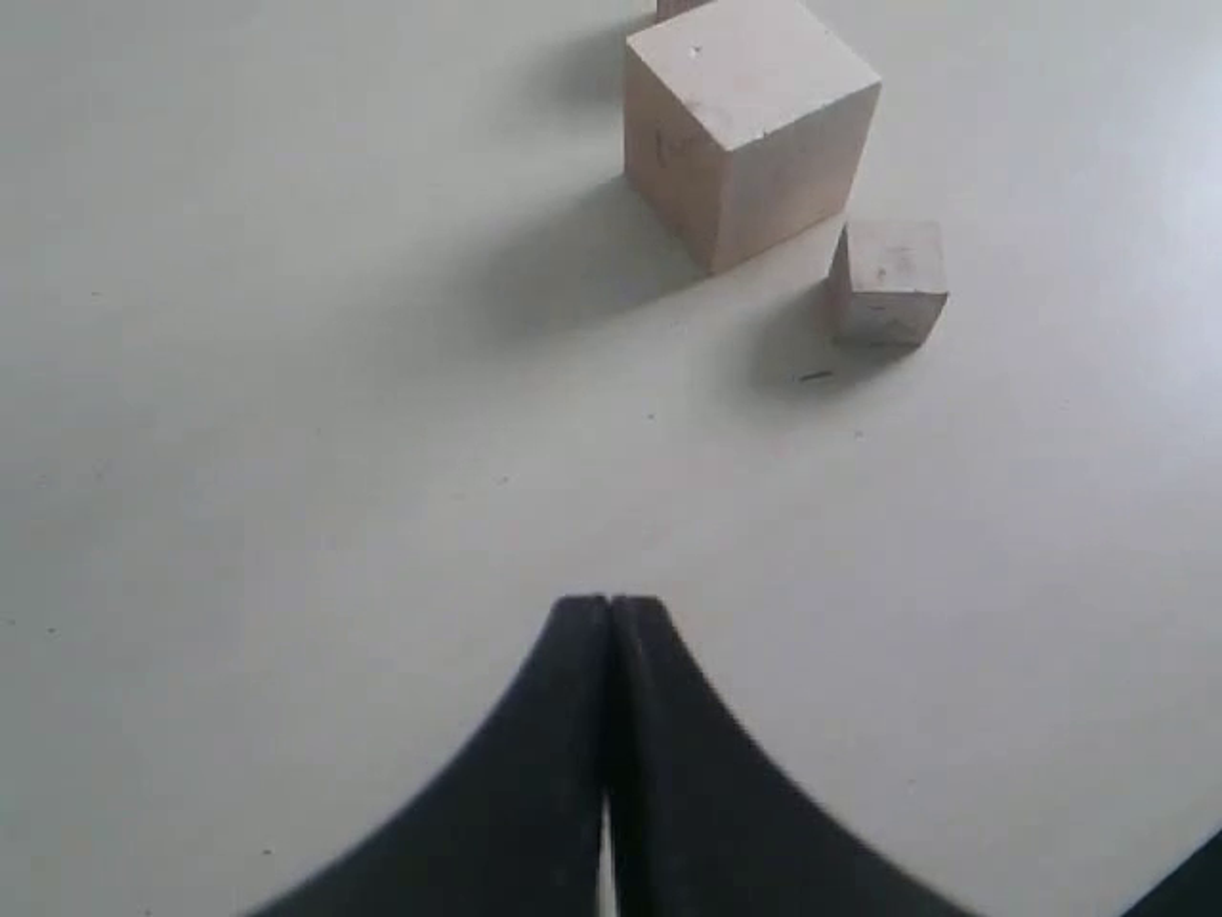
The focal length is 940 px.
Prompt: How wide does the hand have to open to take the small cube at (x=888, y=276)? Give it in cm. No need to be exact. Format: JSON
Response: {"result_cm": 5}

